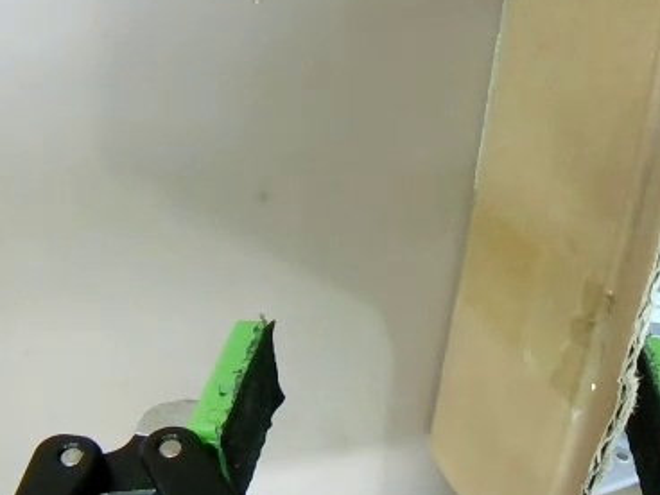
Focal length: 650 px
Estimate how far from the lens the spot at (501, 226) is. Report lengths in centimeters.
Estimated at 24.3 cm.

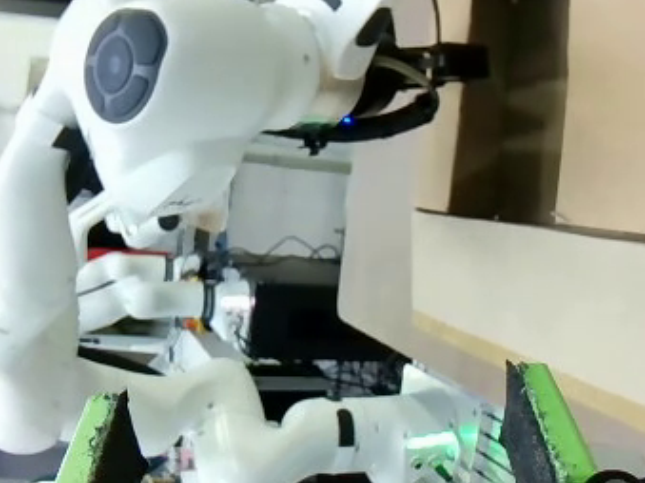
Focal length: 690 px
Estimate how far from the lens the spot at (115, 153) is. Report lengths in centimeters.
Estimated at 41.2 cm.

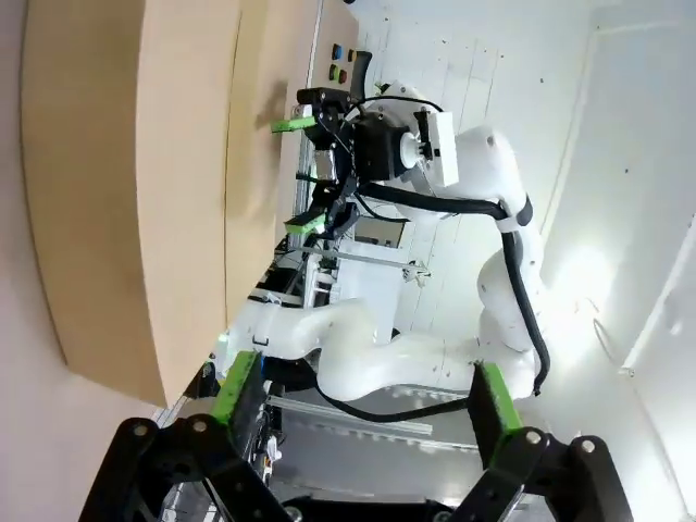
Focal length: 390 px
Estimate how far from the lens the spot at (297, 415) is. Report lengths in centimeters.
Estimated at 316.4 cm.

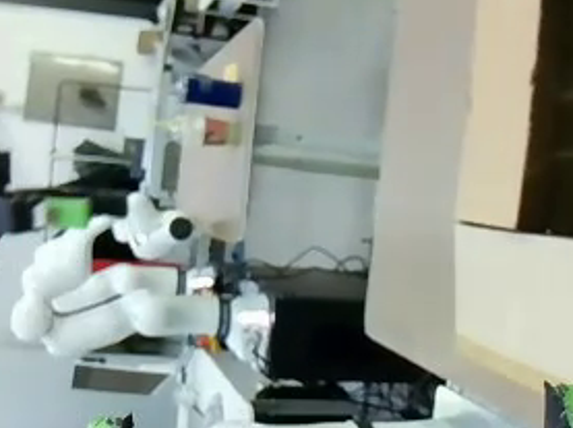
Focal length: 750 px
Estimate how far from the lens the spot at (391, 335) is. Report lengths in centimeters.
Estimated at 102.0 cm.

